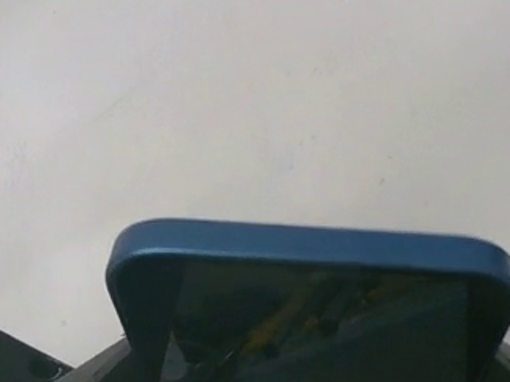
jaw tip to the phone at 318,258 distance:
5 centimetres
